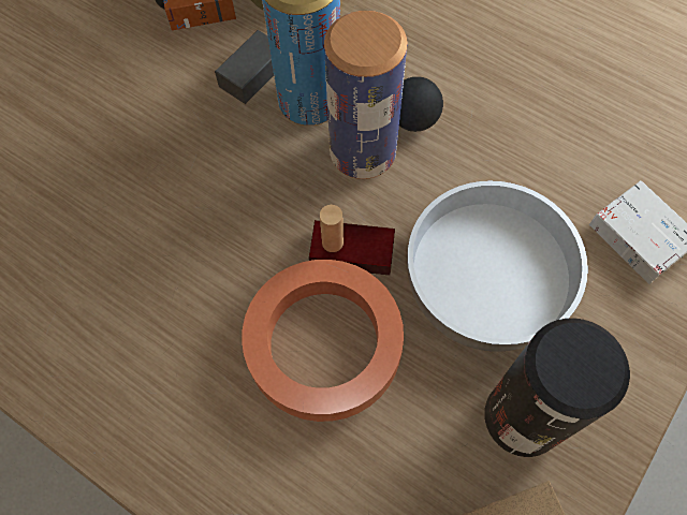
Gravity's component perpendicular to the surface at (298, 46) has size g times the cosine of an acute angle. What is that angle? 90 degrees.
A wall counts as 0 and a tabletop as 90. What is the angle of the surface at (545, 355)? 90 degrees.
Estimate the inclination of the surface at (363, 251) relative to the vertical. 90 degrees.
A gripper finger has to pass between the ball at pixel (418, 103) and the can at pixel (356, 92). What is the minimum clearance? 0.5 centimeters.
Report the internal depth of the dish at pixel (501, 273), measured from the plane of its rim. 2.4 centimeters.
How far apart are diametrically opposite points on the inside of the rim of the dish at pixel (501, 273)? 11.8 centimeters.
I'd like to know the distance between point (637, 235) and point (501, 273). 10.2 centimeters.
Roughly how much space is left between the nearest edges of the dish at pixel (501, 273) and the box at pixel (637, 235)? 2.7 centimeters.
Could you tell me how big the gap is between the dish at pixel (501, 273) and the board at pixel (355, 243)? 1.1 centimeters.
